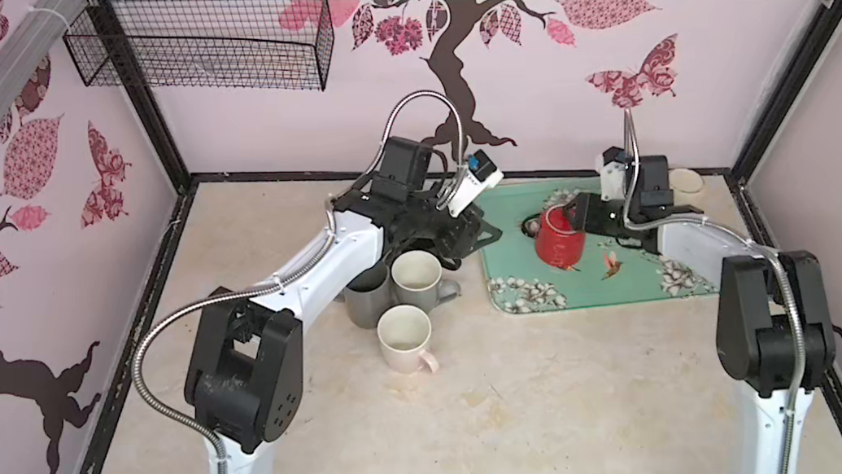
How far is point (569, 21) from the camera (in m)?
1.033
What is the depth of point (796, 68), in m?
1.058
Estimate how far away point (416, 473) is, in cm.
85.8
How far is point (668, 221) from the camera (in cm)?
77.5
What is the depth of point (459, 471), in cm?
85.7
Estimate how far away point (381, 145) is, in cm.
74.0
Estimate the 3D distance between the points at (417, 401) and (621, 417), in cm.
31.8
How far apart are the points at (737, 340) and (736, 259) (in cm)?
8.2
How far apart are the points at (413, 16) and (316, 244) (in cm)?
56.1
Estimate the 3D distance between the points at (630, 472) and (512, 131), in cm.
67.3
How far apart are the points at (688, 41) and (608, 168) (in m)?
0.312
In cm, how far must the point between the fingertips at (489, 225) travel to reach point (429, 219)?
14.3
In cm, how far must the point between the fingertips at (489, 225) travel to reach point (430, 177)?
16.9
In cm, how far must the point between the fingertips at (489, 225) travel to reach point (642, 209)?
22.3
